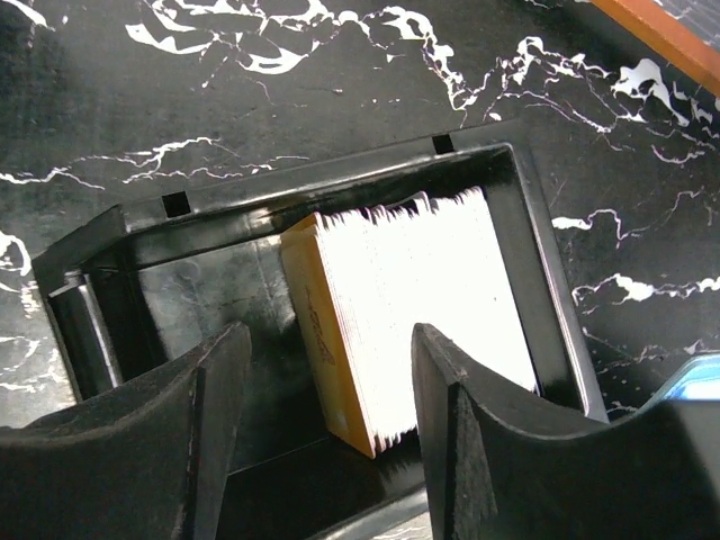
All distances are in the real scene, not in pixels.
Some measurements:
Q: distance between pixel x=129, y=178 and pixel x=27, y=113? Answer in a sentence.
The direct distance between pixel x=129, y=178 and pixel x=27, y=113 works out to 49 mm.
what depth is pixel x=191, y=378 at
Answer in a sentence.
The distance between the lens and pixel x=191, y=378 is 96 mm.
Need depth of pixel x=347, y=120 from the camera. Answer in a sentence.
From the viewpoint of this photo, pixel x=347, y=120 is 241 mm away.
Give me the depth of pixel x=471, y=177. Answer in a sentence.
From where the picture was taken, pixel x=471, y=177 is about 193 mm away.
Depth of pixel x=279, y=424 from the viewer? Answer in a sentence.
In this image, the depth of pixel x=279, y=424 is roughly 222 mm.
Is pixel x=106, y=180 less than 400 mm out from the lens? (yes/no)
Yes.
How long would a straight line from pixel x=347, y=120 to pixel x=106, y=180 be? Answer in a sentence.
The estimated distance from pixel x=106, y=180 to pixel x=347, y=120 is 114 mm.
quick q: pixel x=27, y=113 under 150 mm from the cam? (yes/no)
No.
